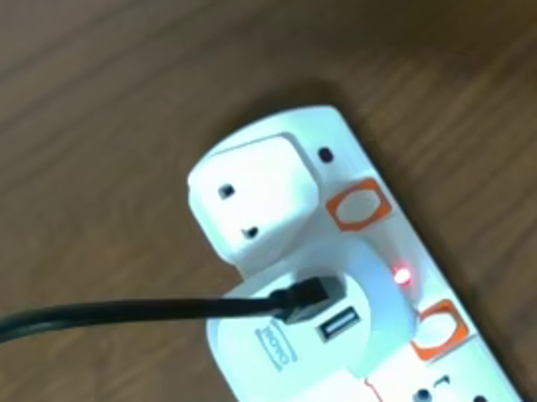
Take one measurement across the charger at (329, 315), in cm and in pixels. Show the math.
Actual span ≈ 6.5 cm
Edge pixels: (227, 377), (392, 278)
Apparent span = sqrt((392 - 227)^2 + (377 - 278)^2) = 192 px
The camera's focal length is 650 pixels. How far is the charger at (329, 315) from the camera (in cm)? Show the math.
Depth = focal length * actual span / apparent span = 650 * 6.5 / 192 = 22.0 cm
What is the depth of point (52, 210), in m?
0.294
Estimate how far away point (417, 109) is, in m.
0.265
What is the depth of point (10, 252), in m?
0.298
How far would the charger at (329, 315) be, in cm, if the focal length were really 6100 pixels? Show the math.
Depth = focal length * actual span / apparent span = 6100 * 6.5 / 192 = 206.5 cm
